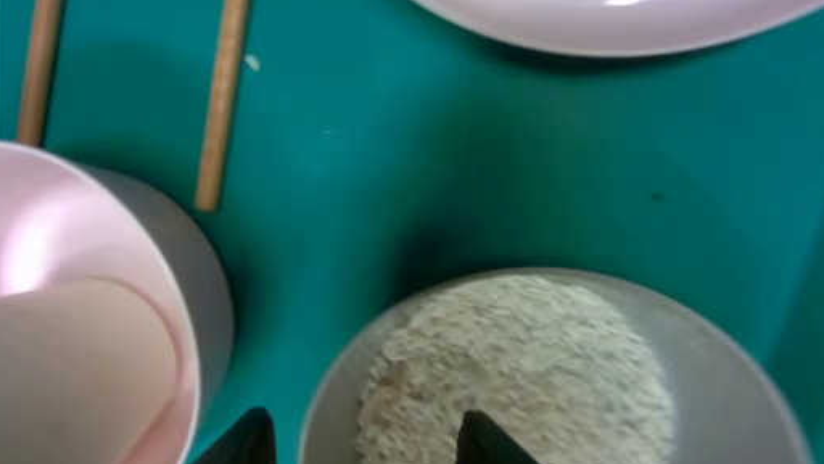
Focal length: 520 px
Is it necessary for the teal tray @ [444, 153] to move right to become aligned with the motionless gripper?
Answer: no
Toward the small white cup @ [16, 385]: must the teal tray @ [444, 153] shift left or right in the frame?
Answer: left
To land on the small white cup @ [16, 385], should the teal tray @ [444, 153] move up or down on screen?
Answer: down
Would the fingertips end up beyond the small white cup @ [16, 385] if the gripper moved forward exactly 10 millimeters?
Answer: no
